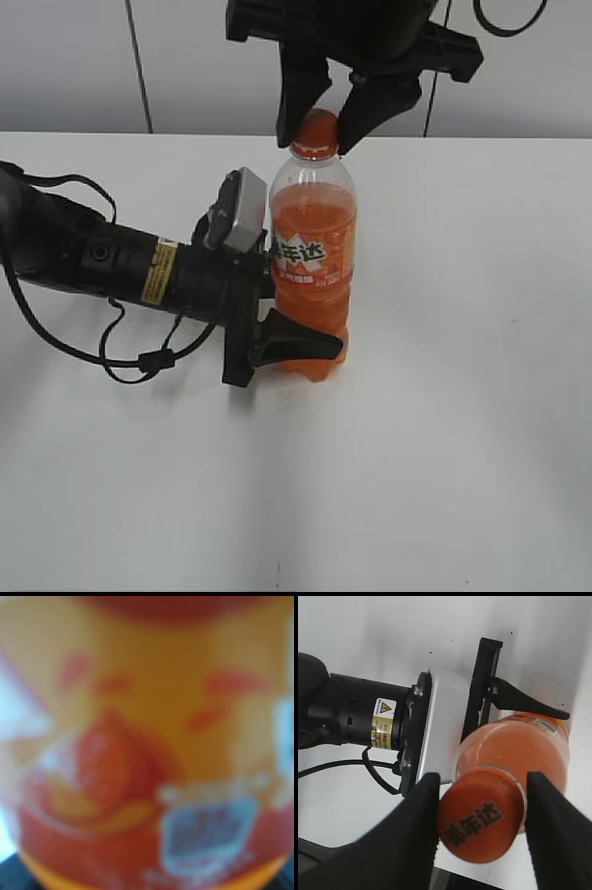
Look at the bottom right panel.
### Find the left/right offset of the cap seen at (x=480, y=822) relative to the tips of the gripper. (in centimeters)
0.2 to the left

